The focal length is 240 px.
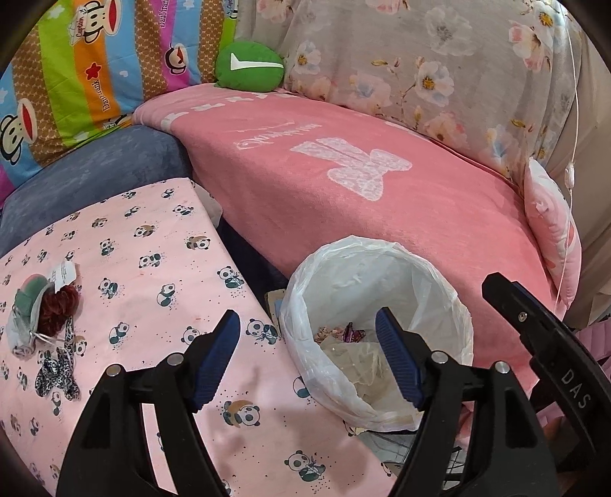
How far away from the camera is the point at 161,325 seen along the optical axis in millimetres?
215

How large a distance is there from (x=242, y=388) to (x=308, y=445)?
84mm

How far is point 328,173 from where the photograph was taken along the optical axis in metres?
0.403

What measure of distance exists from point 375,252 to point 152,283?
0.311 m

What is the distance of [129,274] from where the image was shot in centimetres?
24.7

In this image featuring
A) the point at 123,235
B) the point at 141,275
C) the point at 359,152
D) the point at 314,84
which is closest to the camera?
the point at 141,275

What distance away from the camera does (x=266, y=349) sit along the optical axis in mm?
224

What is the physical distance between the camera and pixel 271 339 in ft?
0.763

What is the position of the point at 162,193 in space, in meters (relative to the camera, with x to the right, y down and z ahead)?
(-0.273, -0.105, 0.379)

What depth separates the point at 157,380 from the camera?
0.058m

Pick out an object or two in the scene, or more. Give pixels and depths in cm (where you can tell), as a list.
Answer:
- green cushion (248, 66): 85.4 cm
- pink sofa blanket (382, 192): 40.3 cm
- white plastic bag (431, 291): 31.7 cm
- leopard-print bow (57, 375)
- striped cartoon pillow (95, 69)
- paper tag (64, 275)

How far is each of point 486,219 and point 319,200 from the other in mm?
396

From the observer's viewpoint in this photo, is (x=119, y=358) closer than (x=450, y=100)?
Yes

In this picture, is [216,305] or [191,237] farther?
[191,237]

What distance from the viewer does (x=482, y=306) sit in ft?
0.939

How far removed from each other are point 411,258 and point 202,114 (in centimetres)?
69.6

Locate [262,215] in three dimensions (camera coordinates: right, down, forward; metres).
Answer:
(-0.091, -0.070, 0.485)

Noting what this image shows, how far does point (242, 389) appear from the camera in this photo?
189 mm
